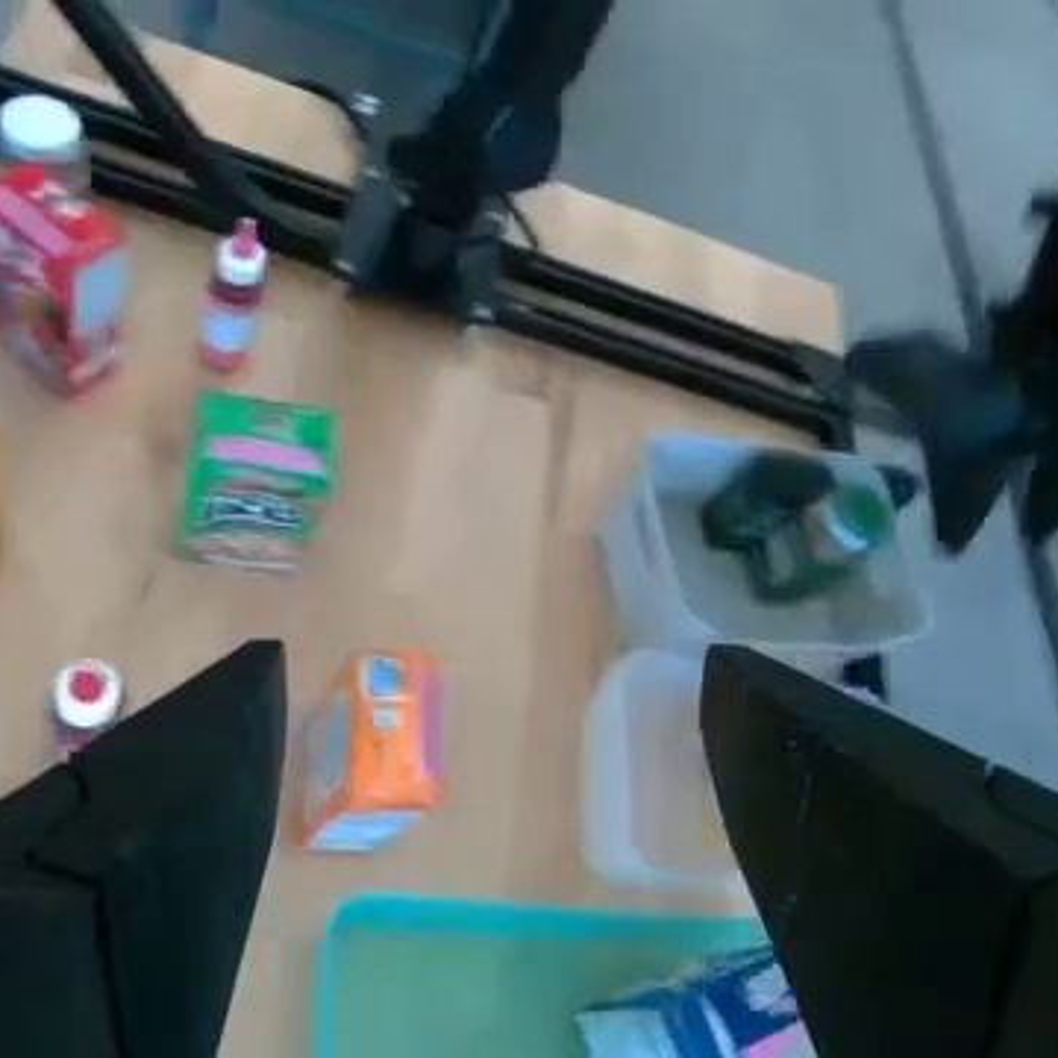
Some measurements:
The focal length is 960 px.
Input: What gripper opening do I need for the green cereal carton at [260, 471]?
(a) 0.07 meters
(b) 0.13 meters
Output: (a) 0.07 meters
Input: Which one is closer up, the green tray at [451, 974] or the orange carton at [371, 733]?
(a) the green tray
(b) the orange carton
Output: (b) the orange carton
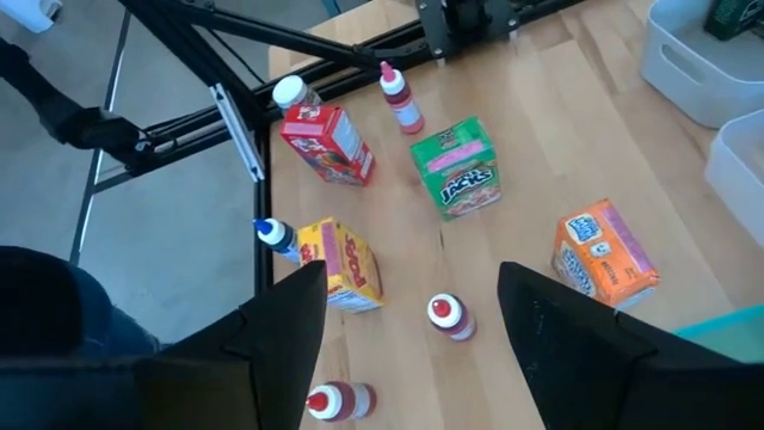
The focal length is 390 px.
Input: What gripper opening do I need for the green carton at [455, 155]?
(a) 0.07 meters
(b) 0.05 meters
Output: (a) 0.07 meters
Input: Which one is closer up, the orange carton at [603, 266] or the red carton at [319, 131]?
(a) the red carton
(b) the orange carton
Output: (b) the orange carton
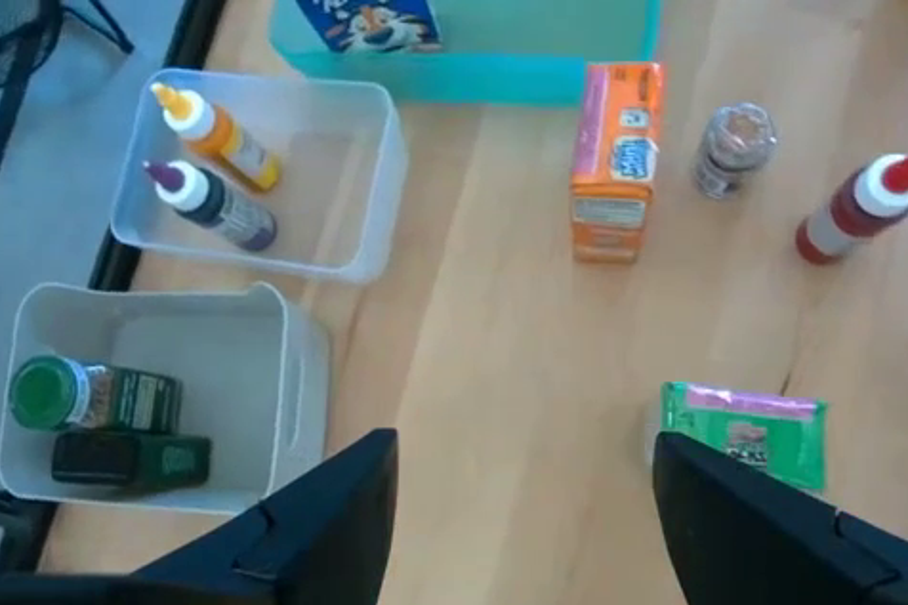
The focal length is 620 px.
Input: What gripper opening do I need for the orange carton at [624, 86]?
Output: 0.04 meters
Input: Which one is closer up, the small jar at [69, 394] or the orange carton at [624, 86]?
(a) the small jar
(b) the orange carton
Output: (b) the orange carton
